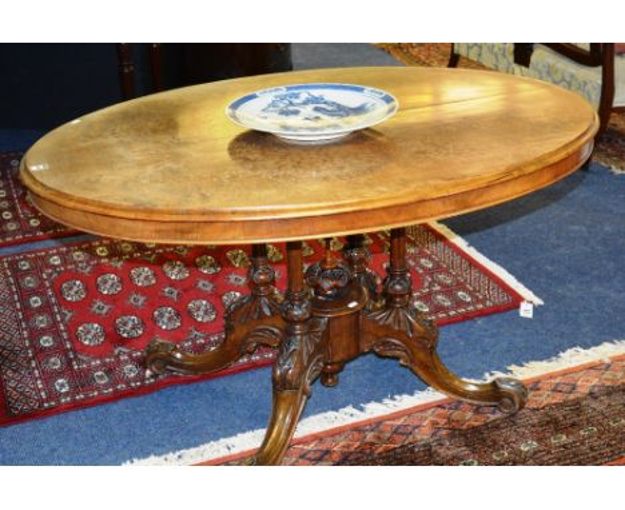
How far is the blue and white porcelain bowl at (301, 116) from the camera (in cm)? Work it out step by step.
Endpoints: (228, 116), (399, 104)
Real size ~ 31.5 cm
Size in the image = sqrt((399 - 228)**2 + (116 - 104)**2) = 171 px
Focal length ~ 870 px
Depth = focal length * real size / size in the image = 870 * 31.5 / 171 = 160.3 cm
